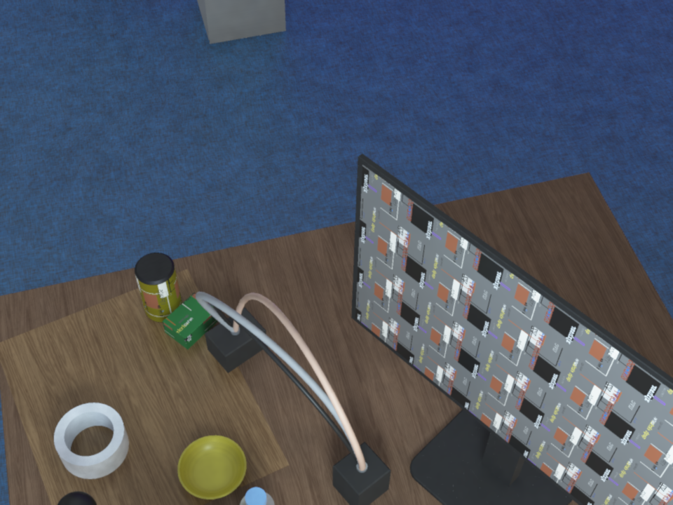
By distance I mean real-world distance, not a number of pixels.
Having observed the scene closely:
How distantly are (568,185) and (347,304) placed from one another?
0.512m

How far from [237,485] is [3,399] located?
0.426m

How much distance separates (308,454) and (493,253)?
1.844 feet

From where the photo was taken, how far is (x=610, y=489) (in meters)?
1.282

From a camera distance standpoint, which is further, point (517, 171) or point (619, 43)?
point (619, 43)

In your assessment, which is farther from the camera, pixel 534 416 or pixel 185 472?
pixel 185 472

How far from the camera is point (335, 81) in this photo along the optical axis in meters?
3.241

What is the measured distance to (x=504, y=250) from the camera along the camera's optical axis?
71.12 inches

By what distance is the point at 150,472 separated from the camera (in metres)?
1.540

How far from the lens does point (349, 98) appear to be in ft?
10.483

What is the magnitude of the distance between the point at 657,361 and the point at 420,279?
1.891ft

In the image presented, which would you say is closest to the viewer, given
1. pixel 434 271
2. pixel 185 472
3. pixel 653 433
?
pixel 653 433

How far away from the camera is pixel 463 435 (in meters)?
1.572

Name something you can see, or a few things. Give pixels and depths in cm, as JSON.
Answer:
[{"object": "can", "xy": [158, 285], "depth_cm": 161.3}, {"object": "bowl", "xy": [212, 467], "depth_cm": 154.1}]

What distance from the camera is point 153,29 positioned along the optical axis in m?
3.387

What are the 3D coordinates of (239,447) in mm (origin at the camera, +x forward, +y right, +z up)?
(1542, -152, -305)

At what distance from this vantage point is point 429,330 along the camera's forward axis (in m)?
1.384

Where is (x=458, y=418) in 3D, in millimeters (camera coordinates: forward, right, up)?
(1591, 198, -268)
